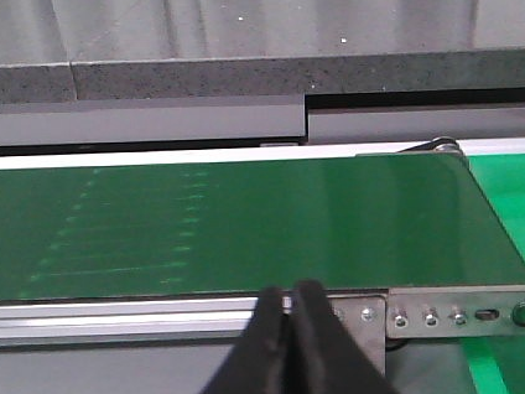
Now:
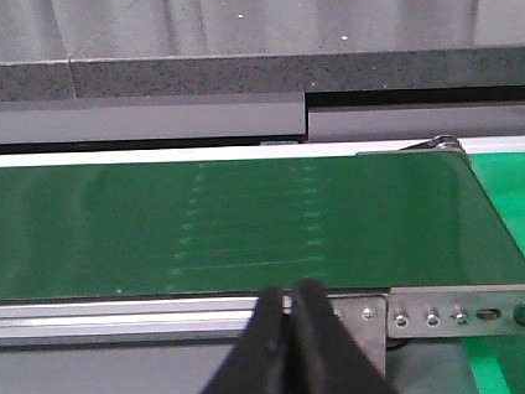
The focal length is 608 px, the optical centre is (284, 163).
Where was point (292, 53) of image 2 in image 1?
[292, 56]
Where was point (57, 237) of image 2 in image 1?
[59, 238]
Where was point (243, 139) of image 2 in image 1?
[243, 141]
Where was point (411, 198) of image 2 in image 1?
[410, 200]
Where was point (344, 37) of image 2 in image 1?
[344, 40]
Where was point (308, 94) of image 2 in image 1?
[308, 96]
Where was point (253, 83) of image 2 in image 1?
[253, 85]
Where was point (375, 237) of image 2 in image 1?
[374, 238]
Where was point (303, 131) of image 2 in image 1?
[303, 133]
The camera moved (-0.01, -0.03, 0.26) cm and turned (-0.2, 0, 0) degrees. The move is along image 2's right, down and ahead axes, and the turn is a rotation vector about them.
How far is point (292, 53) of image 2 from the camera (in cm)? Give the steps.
In image 1: (292, 56)
Lens distortion: small
Corrected for the turn = (292, 56) rotated by (0.2, 0, 0) degrees = (292, 54)
Parallax in y = 54 - 53 = 1 px, too small to triangulate
Depth ≈ 57.3 cm
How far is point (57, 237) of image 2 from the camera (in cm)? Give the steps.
In image 1: (59, 238)
Lens distortion: small
Corrected for the turn = (59, 238) rotated by (0.2, 0, 0) degrees = (59, 236)
Parallax in x = 59 - 57 = 2 px, too small to triangulate
Depth ≈ 35.2 cm
